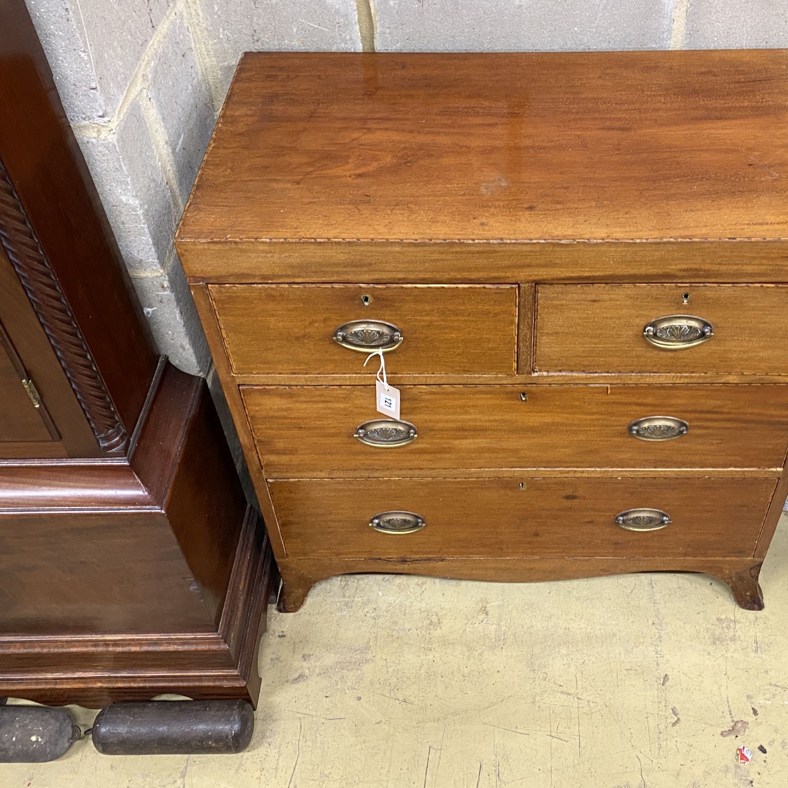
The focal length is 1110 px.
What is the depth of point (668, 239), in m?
1.194
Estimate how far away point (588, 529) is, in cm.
157.9
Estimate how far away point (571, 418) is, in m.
1.395
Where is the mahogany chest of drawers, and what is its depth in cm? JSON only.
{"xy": [525, 306], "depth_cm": 125.9}
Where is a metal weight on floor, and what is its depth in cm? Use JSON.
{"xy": [173, 727], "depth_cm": 151.7}
